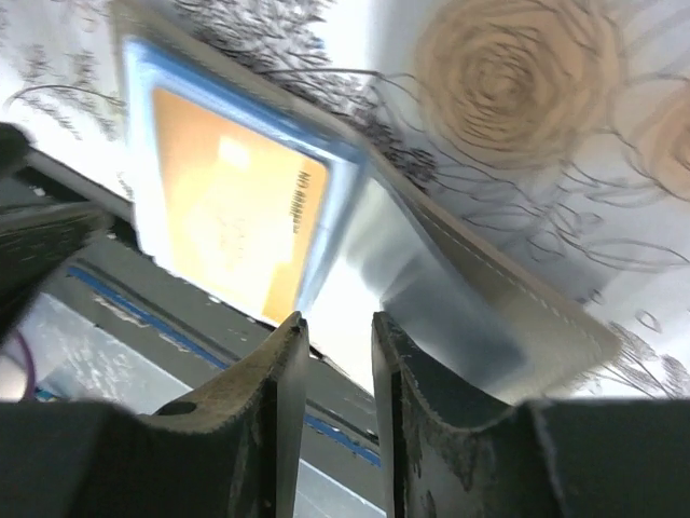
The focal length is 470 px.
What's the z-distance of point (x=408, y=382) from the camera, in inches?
3.5 inches, roughly.
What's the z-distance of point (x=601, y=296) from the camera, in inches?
4.6 inches, roughly.
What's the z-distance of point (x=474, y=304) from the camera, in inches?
4.9 inches, roughly.
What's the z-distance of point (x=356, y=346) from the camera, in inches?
6.7 inches, roughly.
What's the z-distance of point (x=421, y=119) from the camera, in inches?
4.4 inches, roughly.
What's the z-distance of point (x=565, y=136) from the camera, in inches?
3.8 inches, roughly.
